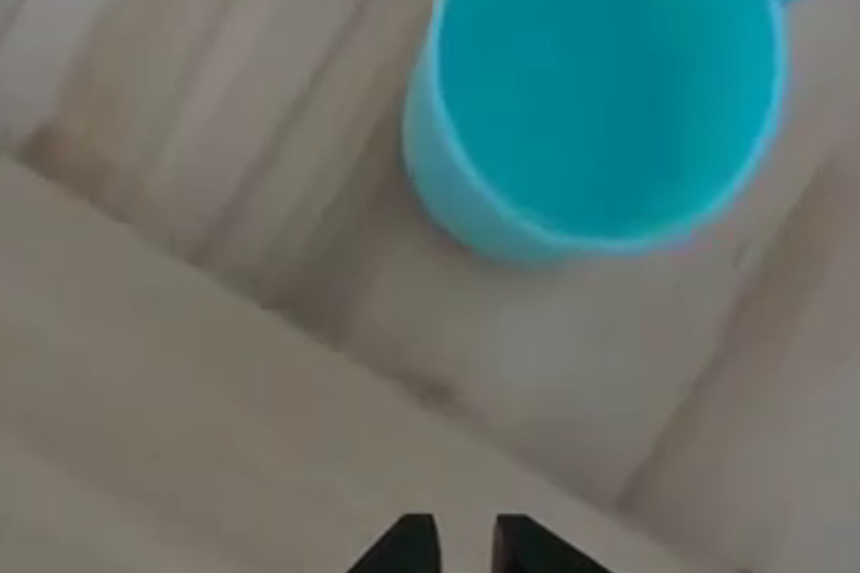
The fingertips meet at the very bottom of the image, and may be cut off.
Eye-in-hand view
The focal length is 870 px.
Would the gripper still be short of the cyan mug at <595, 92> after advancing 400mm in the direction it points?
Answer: No
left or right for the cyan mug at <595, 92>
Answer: Right
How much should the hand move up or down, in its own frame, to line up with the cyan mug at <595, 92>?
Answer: Up by 58mm
